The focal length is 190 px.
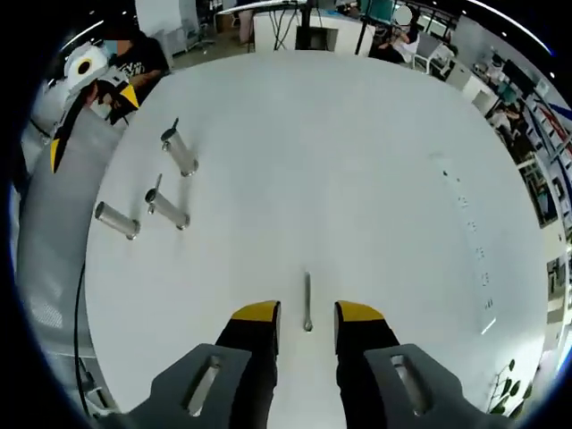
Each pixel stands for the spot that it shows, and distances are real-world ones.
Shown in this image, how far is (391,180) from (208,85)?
1.262ft

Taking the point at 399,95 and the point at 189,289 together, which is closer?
the point at 189,289

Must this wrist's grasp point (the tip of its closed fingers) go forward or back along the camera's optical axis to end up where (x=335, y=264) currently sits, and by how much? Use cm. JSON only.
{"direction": "forward", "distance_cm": 4.1}

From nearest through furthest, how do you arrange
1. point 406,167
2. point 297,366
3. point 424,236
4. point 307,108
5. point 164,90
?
point 297,366 → point 424,236 → point 406,167 → point 307,108 → point 164,90

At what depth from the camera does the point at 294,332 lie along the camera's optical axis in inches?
5.55

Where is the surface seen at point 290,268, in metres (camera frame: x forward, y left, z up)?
(0.163, 0.007, -0.044)

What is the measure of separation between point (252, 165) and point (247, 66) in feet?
1.066

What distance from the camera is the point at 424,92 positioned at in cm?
34.5

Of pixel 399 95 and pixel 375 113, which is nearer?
pixel 375 113

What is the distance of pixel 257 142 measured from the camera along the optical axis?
220mm

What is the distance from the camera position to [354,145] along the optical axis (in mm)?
226

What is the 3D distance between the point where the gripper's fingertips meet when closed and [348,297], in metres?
0.051

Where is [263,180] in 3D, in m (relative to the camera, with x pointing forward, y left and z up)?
(0.198, 0.037, 0.041)

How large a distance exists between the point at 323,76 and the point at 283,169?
0.885 ft

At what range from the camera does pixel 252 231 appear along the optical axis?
6.88 inches

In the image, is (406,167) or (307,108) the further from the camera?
(307,108)

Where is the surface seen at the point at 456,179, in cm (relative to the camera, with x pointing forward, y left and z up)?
(22.3, -25.7, 6.4)

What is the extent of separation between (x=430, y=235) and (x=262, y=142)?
232 mm

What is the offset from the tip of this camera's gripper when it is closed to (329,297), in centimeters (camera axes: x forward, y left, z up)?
(2.9, -2.4, -0.7)

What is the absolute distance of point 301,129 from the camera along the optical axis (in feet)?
0.764

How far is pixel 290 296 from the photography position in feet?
0.504

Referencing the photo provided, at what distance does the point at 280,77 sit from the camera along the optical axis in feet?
0.978

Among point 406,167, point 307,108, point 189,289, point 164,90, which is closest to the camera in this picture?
point 189,289

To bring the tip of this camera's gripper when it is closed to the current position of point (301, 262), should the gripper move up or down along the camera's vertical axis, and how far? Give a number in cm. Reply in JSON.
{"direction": "up", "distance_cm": 2.3}

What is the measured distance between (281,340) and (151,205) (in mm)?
155

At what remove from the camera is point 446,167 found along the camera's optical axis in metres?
0.230

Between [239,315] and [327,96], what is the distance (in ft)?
1.075
